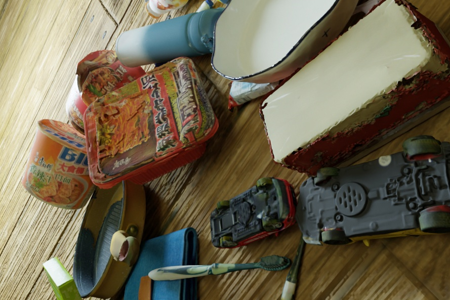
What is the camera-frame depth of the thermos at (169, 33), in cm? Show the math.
Edge pixels: (115, 52), (214, 29)
Real size across the line of sight ≈ 15.6 cm
Size in the image = sqrt((214 - 115)^2 + (52 - 29)^2) = 102 px
Focal length ≈ 460 px
Depth = focal length * real size / size in the image = 460 * 15.6 / 102 = 70.4 cm
